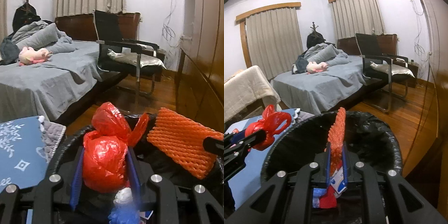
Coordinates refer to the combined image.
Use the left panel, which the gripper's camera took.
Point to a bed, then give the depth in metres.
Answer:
(33, 80), 0.766 metres

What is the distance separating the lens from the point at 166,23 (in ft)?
6.623

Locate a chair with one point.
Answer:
(129, 51)

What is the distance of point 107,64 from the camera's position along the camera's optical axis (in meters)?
1.278

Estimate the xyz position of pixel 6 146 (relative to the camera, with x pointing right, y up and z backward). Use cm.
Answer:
(-24.4, -7.8, -27.4)

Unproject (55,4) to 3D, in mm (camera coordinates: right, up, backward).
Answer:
(-1176, 2307, -2377)

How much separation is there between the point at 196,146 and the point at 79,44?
2198 mm

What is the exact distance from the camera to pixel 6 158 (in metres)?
0.242

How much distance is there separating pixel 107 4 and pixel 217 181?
2.822 meters

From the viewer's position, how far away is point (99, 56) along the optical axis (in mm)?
1261

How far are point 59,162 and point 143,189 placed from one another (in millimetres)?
208

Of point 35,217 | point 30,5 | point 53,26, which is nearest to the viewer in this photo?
point 35,217

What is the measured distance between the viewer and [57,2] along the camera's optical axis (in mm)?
2334

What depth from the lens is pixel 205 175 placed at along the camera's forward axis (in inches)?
5.79

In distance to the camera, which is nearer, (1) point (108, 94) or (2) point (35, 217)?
(2) point (35, 217)

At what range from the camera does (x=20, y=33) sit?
4.389 ft

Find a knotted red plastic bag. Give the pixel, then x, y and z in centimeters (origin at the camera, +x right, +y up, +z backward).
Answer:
(105,157), at (-0.5, -3.3, -10.3)

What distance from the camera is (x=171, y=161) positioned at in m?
0.327

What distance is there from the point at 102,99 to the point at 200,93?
1.056 m

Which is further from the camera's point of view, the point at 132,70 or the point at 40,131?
the point at 132,70
